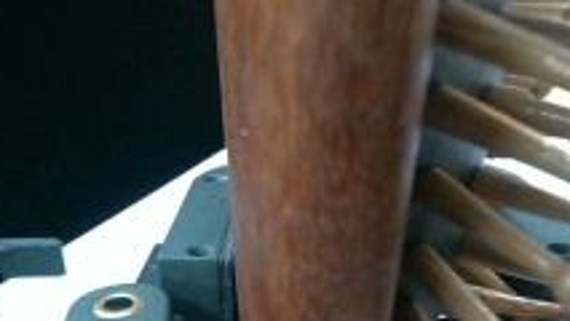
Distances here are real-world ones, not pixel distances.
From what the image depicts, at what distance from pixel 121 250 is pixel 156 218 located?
5.0 cm

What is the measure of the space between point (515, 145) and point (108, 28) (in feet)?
4.173

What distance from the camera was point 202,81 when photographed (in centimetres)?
138.8

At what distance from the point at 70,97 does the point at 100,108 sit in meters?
0.063

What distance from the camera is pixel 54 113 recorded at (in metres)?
1.222

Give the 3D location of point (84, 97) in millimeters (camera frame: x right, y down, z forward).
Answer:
(-415, -127, 1247)

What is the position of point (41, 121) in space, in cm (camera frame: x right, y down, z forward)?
(-49.0, -7.5, 121.0)

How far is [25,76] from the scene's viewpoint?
1177 millimetres

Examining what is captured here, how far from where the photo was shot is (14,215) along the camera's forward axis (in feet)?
3.985

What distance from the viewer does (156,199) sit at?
1.909ft

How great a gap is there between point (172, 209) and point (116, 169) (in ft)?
2.666

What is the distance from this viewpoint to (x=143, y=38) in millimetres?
1290

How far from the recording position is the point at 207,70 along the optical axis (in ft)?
4.566

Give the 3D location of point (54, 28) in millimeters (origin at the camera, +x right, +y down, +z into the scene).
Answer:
(-447, -255, 1187)

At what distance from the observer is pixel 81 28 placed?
1.215 m

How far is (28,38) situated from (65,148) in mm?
226

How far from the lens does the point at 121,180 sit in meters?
1.329

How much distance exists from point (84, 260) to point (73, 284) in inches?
1.37
